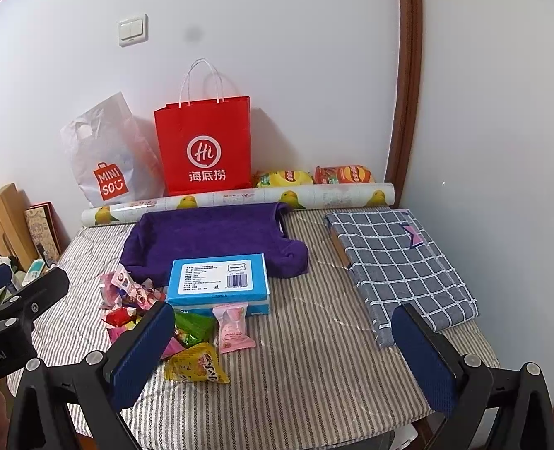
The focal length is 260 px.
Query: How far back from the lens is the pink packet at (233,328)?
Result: 33.7 cm
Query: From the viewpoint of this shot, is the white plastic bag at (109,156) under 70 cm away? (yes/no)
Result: yes
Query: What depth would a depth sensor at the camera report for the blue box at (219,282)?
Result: 37.0 cm
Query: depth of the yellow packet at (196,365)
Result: 28.0 cm
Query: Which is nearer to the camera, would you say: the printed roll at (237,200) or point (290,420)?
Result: point (290,420)
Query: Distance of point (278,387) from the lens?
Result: 28.8 cm
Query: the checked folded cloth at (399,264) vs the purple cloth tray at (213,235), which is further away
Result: the purple cloth tray
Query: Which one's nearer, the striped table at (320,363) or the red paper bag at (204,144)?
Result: the striped table
